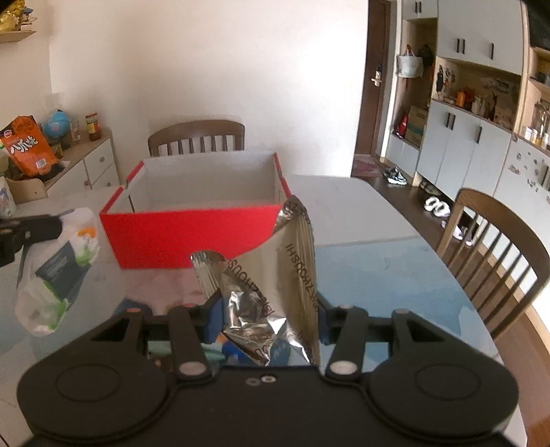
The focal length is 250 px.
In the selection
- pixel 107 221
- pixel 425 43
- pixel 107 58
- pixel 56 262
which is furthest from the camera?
pixel 425 43

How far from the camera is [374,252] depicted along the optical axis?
1.379 feet

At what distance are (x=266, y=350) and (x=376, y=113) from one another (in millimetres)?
3305

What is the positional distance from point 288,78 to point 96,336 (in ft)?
4.072

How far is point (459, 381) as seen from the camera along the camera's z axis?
4.2cm

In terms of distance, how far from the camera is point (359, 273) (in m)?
0.381

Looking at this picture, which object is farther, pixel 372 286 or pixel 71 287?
pixel 372 286

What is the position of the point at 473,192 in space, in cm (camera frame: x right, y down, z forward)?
(66.4, -13.6, 62.6)

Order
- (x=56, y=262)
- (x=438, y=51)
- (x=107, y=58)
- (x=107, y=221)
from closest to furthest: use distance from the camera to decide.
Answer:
1. (x=56, y=262)
2. (x=107, y=221)
3. (x=107, y=58)
4. (x=438, y=51)

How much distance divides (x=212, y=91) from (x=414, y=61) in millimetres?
2471

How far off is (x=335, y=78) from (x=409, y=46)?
6.855 ft

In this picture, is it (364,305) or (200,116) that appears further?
(200,116)

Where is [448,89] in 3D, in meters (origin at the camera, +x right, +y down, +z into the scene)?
(1.778, -1.433, 1.746)

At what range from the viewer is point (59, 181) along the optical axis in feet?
2.097

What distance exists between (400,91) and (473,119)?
46.70 inches

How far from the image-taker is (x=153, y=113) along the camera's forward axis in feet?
3.383

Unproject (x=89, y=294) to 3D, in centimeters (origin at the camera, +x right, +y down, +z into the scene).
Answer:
(-28.0, 9.4, 31.9)

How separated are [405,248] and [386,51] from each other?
3064mm

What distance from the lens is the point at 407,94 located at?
2.316 metres

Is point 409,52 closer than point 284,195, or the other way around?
point 284,195

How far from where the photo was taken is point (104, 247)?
0.409 metres

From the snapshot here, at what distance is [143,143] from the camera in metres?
1.109

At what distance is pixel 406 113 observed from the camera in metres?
2.385
